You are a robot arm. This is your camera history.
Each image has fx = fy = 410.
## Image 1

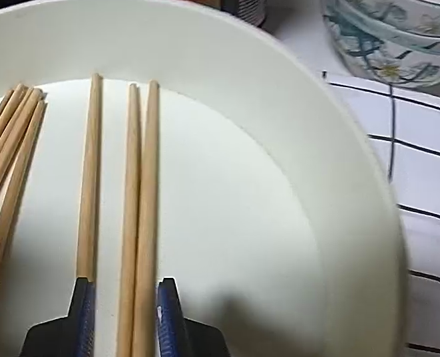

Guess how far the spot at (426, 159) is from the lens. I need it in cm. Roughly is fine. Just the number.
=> 23
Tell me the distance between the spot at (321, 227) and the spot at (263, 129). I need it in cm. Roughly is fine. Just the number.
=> 6
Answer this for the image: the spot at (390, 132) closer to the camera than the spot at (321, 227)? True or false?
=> False.
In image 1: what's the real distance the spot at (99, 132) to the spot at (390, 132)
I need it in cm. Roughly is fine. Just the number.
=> 18
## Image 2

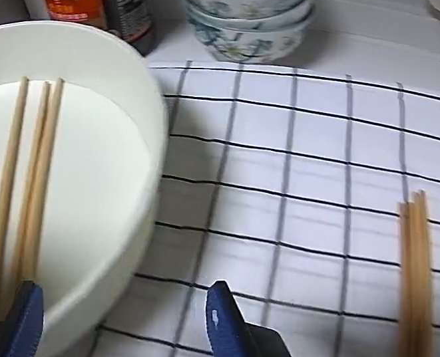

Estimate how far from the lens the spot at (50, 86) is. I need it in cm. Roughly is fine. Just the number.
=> 33
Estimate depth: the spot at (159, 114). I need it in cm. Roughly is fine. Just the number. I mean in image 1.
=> 23
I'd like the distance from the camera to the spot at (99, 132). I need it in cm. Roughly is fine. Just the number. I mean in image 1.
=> 22
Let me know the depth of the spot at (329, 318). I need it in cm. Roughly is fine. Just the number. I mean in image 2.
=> 24
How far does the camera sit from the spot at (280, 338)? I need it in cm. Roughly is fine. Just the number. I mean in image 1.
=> 16
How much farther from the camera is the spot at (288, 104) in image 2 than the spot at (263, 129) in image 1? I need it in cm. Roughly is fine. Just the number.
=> 12
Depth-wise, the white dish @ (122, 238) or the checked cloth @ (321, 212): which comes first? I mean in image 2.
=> white dish
